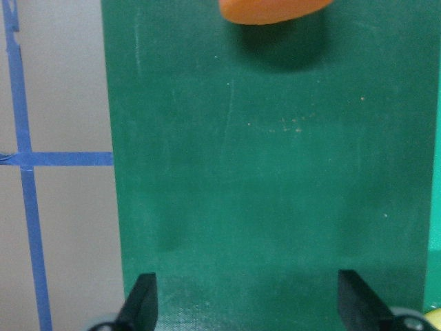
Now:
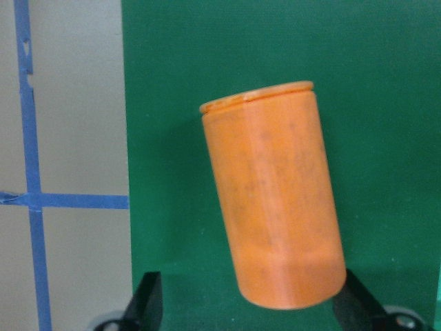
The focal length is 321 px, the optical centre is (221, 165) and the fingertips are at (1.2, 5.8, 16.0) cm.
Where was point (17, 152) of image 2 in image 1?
[6, 111]
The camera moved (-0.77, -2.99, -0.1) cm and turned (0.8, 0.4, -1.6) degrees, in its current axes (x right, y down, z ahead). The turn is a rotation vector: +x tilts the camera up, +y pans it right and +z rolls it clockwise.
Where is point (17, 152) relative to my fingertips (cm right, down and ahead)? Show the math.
Same point in image 1: (6, 111)
Lens distortion: small
Corrected for the turn = (6, 111) rotated by (-0.8, -0.4, 1.6) degrees = (5, 109)
Disparity in y = 109 - 152 = -43 px
Pixels from centre = 109 - 165 = -56 px
Depth = (focal length * move down - pixels from centre * move ahead) / disparity = (321 * (-2.99) - (-56) * (-0.1)) / (-43) = (-959.79 - 5.6) / (-43) = -965.39 / (-43) = 22.5 cm
Right of the camera = (x - centre x) * depth / focal length = (17 - 221) * 22.5 / 321 = -14.3 cm
Down from the camera = (y - centre y) * depth / focal length = (152 - 165) * 22.5 / 321 = -0.9 cm
From the fingertips = (right, down, depth) - fingertips = (-14.3, -0.9, 22.5) - (1.2, 5.8, 16.0) = (-15.5, -6.7, 6.5) cm
Between the fingers? no
